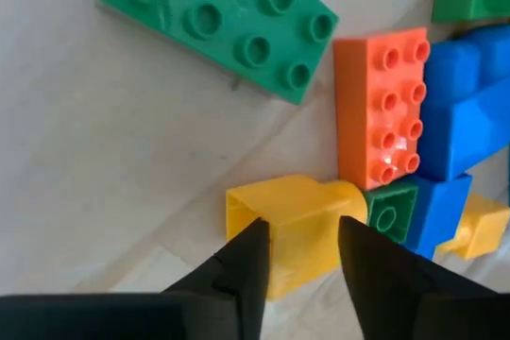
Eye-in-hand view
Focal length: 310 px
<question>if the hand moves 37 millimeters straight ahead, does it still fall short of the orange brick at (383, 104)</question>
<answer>No</answer>
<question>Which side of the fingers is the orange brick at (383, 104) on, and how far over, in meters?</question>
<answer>That's 0.032 meters to the right.</answer>
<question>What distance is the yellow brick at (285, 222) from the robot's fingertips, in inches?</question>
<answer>About 0.6 inches from the yellow brick at (285, 222).</answer>
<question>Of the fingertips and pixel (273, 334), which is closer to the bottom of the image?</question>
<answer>Pixel (273, 334) is closer to the bottom edge than the fingertips.</answer>
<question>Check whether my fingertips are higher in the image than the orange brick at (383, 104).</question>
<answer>No.</answer>
